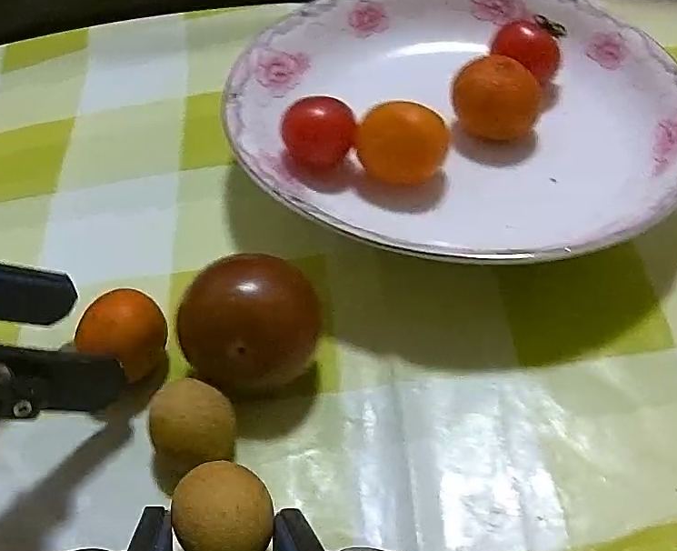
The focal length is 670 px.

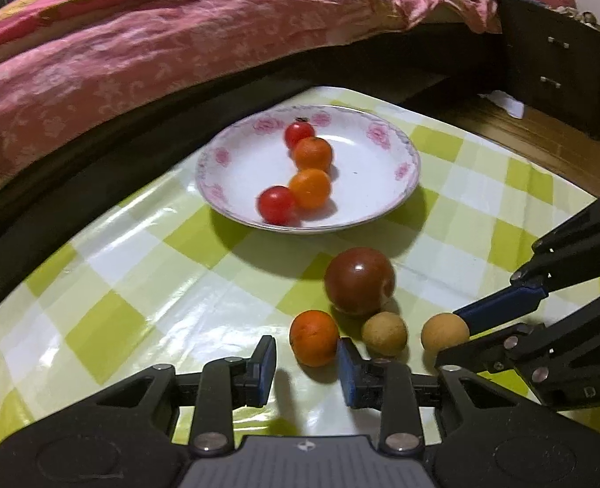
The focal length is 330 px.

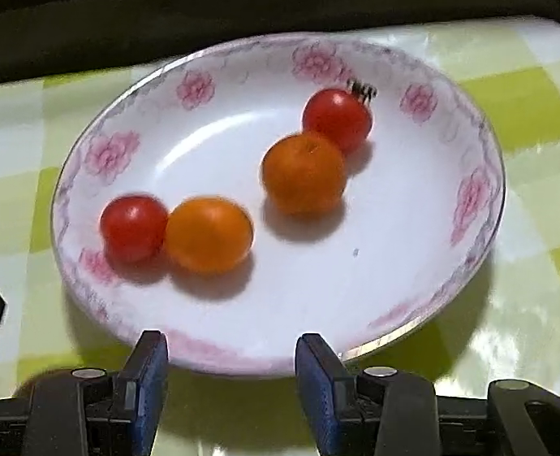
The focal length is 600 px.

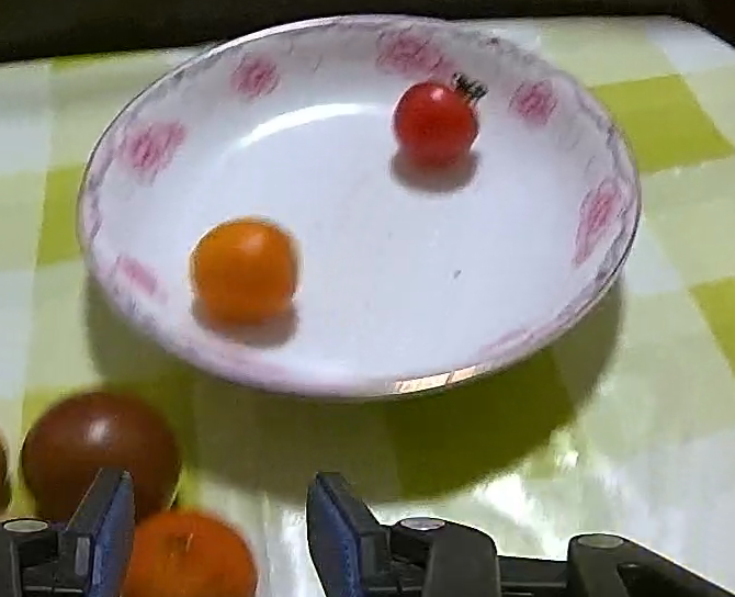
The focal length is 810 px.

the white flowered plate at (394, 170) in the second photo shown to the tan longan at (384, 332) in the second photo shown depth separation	10 cm.
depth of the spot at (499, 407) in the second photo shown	7 cm.
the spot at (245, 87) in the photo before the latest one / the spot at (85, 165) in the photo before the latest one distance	9 cm.
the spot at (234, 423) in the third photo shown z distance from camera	20 cm.
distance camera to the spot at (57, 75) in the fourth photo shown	34 cm.
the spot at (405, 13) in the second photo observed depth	49 cm.
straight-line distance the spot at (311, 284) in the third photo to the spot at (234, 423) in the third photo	6 cm.
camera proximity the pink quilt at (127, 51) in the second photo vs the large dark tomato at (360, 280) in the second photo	The large dark tomato.
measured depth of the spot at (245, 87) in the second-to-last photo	30 cm.
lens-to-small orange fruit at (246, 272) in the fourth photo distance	24 cm.
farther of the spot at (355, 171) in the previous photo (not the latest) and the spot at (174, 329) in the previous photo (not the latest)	The spot at (355, 171) in the previous photo (not the latest).
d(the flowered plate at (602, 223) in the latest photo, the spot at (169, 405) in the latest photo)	15 cm.
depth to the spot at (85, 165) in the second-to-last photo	26 cm.
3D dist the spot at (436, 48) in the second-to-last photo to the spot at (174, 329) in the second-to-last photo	21 cm.
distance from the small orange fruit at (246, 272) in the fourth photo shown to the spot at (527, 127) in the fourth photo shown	13 cm.
